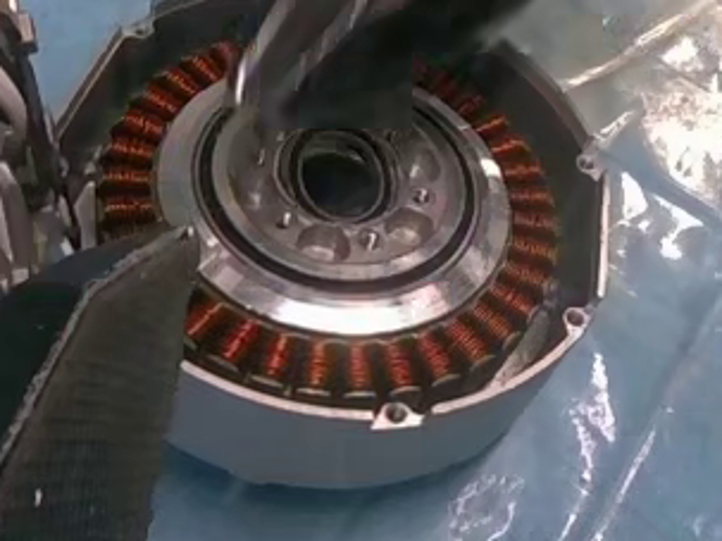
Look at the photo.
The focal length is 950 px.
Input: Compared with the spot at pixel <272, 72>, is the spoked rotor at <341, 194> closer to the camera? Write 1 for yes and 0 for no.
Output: 0
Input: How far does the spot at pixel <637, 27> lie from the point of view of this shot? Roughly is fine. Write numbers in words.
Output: Twenty-five centimetres.
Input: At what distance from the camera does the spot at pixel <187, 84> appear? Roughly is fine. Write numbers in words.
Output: Sixteen centimetres.
